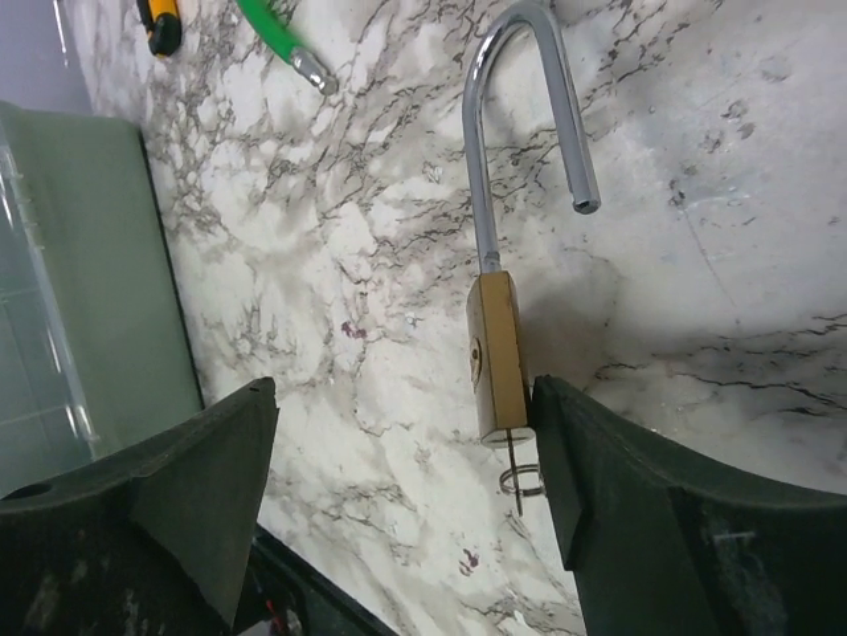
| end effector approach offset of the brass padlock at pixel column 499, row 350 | 0.6 cm |
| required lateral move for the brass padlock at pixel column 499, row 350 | right |
